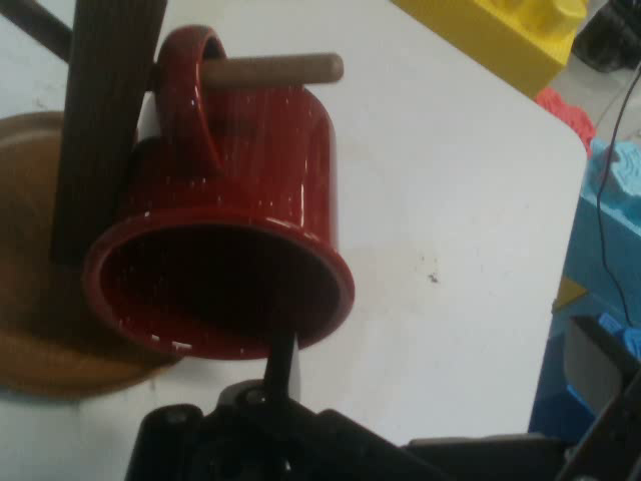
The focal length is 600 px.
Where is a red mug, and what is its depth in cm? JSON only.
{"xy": [216, 258], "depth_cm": 29.9}
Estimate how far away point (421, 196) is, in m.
0.418
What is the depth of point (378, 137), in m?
0.430
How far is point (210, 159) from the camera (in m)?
0.201
